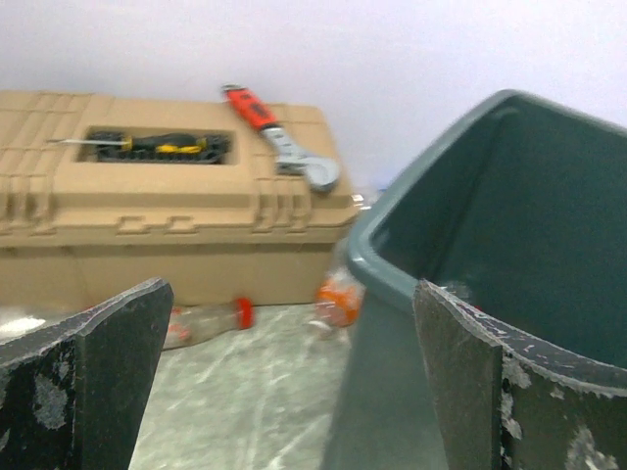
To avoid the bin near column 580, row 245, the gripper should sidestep left.
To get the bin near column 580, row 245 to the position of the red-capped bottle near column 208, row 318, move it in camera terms 0.40 metres to the left, 0.10 metres down and 0.11 metres forward.
